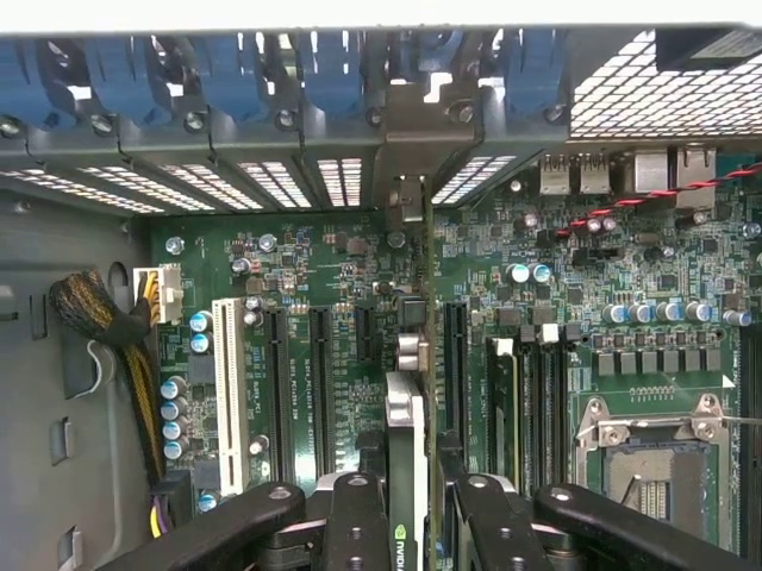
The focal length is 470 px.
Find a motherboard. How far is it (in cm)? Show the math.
Location: (586, 363)
Opposite edges: (161, 365), (739, 365)
Apparent span = 739 - 161 = 578 px
Real span: about 27.4 cm
Depth = focal length * real span / apparent span = 470 * 27.4 / 578 = 22.3 cm
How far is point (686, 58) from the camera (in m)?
0.09
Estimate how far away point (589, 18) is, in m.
0.07
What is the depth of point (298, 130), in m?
0.10
